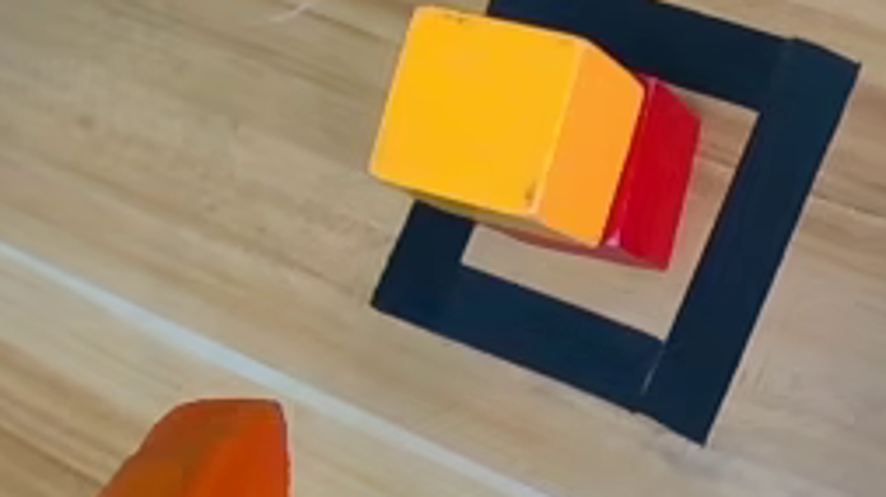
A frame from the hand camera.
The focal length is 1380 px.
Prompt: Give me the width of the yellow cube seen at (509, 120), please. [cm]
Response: Probably around 5.2 centimeters.

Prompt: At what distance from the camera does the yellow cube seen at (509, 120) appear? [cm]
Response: The depth is 27.9 centimeters.

